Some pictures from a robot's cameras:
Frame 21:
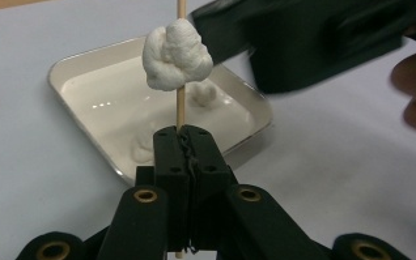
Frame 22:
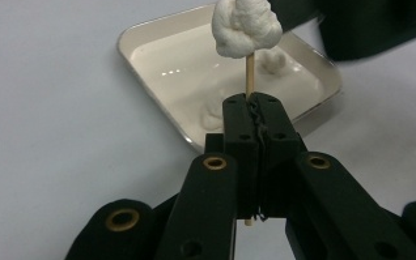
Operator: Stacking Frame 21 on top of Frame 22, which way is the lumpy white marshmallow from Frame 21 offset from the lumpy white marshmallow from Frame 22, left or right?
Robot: Left
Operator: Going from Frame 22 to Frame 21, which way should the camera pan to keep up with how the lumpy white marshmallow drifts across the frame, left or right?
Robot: Left
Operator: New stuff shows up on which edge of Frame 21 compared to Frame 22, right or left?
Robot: Right
